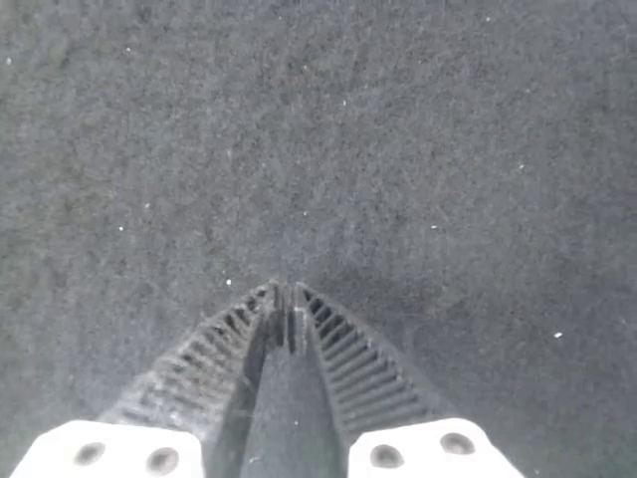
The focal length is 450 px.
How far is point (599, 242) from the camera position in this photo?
12.7 centimetres

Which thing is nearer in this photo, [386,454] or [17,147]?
[386,454]

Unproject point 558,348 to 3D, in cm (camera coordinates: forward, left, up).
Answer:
(12.5, -6.8, -3.2)

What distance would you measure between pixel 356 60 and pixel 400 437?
10.6 cm

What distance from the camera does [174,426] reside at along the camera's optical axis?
0.077 metres

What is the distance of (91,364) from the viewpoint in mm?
137

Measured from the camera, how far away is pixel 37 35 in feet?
0.478

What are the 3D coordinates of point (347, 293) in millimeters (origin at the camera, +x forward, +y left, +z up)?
(131, -10, -18)

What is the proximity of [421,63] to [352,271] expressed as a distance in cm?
6.5

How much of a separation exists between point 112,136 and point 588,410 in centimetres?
15.9

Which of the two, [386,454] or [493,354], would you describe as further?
[493,354]

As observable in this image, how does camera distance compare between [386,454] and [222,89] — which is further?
[222,89]

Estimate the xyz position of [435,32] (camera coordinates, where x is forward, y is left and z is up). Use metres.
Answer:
(0.135, -0.036, 0.059)

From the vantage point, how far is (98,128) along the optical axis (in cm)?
14.2

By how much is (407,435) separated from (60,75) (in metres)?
0.145

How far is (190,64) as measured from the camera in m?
0.141

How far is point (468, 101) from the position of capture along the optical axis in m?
0.133

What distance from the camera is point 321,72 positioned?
13.7 cm

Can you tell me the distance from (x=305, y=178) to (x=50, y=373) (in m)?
0.097

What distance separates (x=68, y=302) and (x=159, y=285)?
1.14 inches

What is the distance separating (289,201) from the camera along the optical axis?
13.5cm
